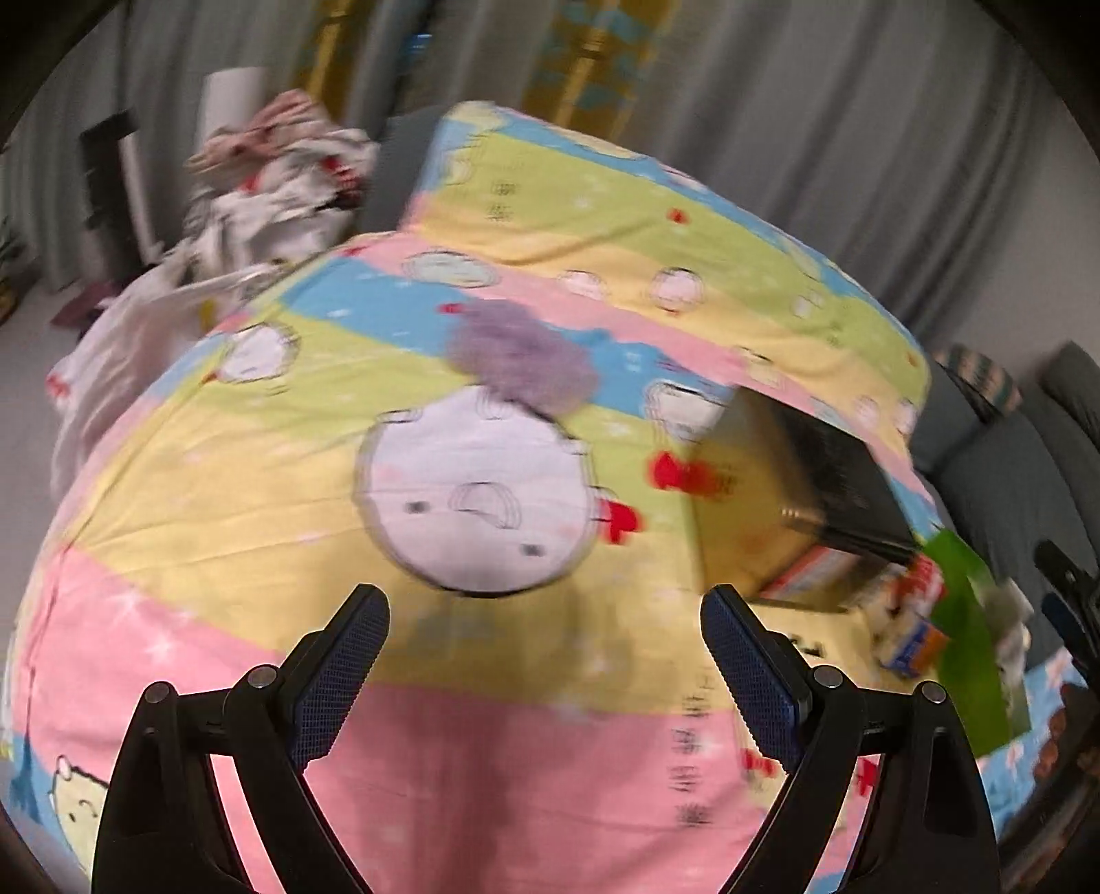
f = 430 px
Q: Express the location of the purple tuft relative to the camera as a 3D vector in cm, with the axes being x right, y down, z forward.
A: -1.8, -8.1, 28.6
